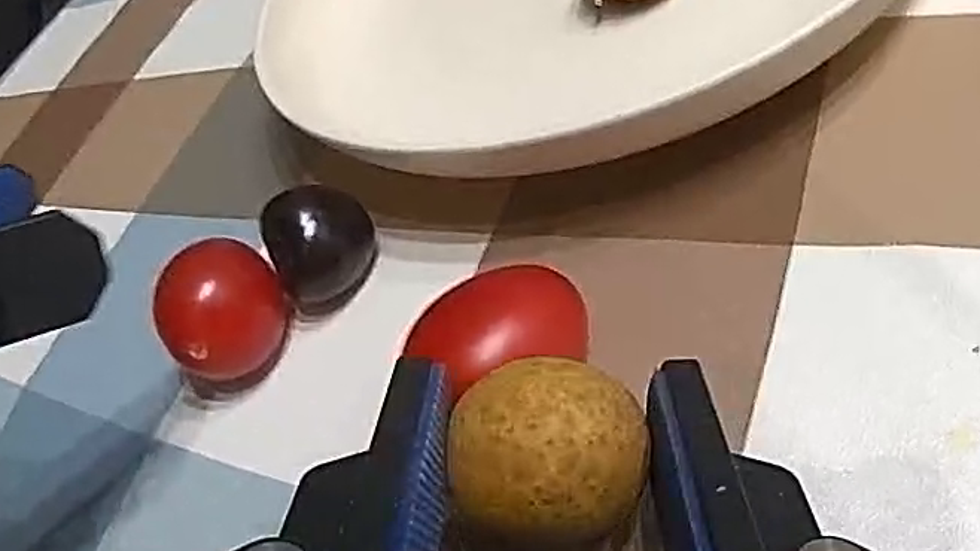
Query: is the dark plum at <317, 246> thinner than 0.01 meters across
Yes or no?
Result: No
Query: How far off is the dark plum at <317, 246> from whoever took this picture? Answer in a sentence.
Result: The camera is 0.187 meters from the dark plum at <317, 246>.
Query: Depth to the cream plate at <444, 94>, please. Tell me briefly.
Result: About 0.232 meters from the camera.
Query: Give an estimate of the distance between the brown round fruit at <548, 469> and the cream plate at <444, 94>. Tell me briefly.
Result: Close to 0.135 meters.
